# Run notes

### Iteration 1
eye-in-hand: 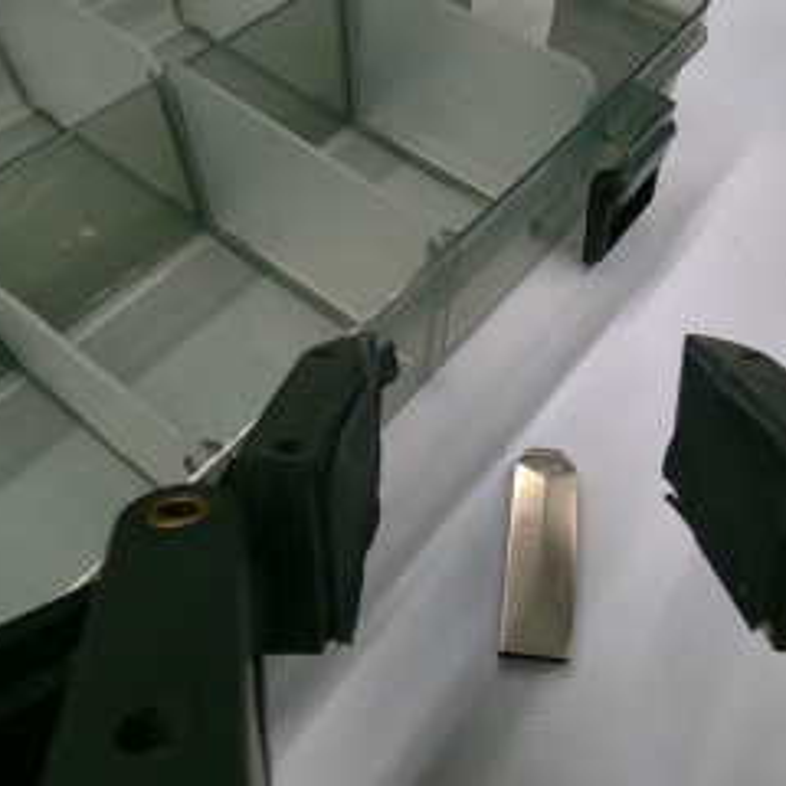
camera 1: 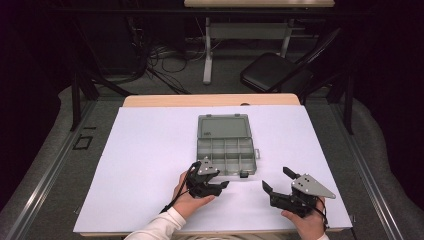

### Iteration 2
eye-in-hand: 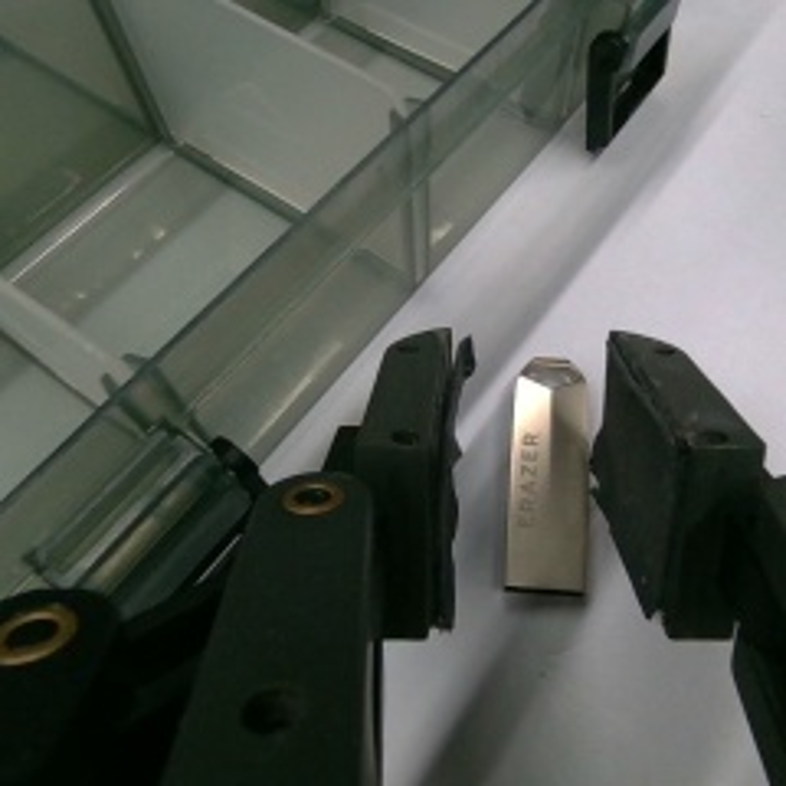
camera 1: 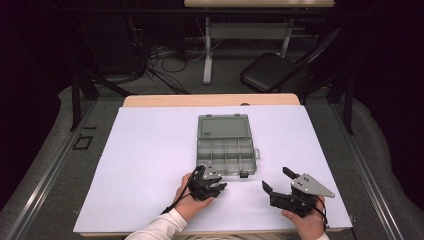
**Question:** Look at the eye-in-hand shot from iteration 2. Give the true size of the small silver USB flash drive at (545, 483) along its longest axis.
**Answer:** 3.7 cm

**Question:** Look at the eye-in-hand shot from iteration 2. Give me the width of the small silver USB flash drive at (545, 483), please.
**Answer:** 1.2 cm

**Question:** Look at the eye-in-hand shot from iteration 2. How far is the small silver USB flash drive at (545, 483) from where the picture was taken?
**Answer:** 10.9 cm

